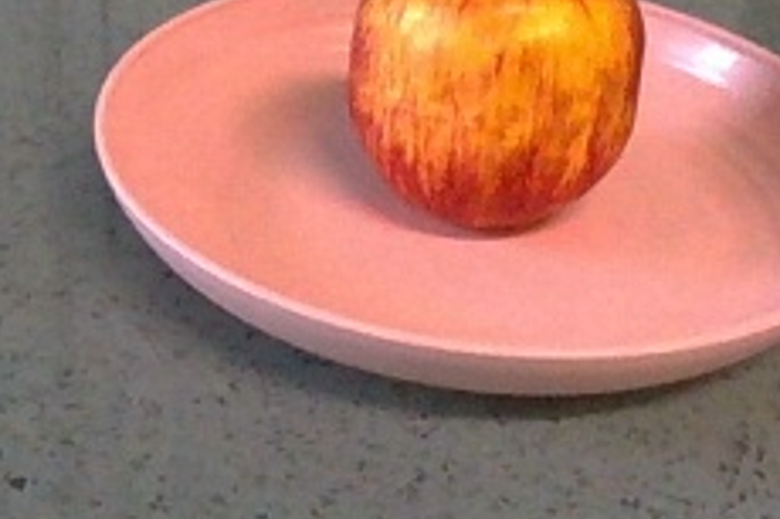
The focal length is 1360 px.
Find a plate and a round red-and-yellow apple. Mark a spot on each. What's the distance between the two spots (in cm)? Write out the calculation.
Plate: at (737, 215), depth: about 33.1 cm
Round red-and-yellow apple: at (496, 45), depth: about 29.1 cm
Difference in the image plane: about 7.8 cm
Depth difference = 33.1 - 29.1 = 4.0 cm
Straight-line distance = sqrt(difference in the image plane^2 + depth difference^2) = sqrt(7.8^2 + 4.0^2) = 8.8 cm
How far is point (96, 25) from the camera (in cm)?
45.7
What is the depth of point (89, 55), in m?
0.435
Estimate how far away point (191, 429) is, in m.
0.275
